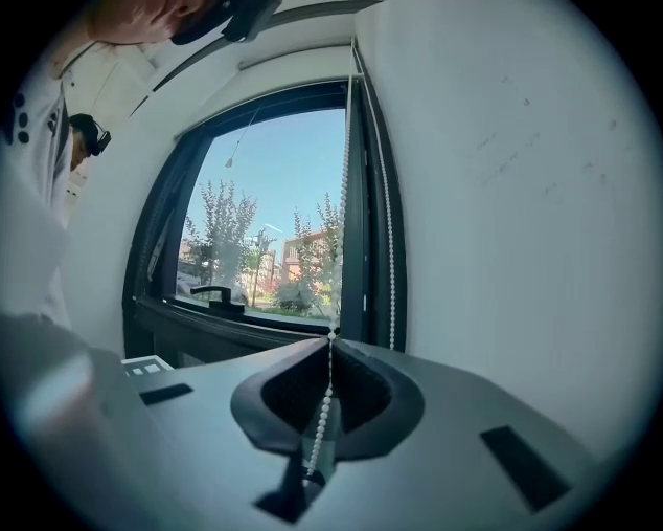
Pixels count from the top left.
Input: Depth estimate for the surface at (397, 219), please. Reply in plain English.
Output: I'd estimate 19.7 centimetres.
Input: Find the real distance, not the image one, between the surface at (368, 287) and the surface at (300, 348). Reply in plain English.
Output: Close to 16.0 centimetres.
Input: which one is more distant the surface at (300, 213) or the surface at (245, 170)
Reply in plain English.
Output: Probably the surface at (245, 170).
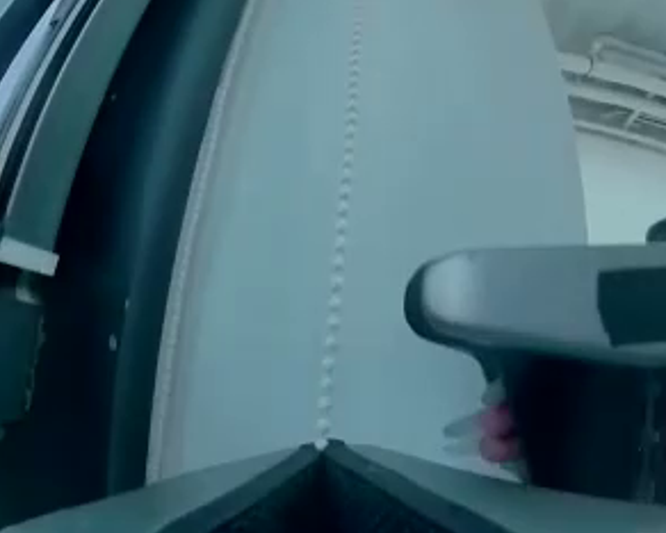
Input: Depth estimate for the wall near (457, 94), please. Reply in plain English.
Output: I'd estimate 20.7 centimetres.
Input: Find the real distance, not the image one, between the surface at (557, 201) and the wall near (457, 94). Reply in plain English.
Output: Close to 9.3 centimetres.
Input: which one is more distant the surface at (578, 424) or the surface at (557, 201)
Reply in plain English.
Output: Probably the surface at (557, 201).
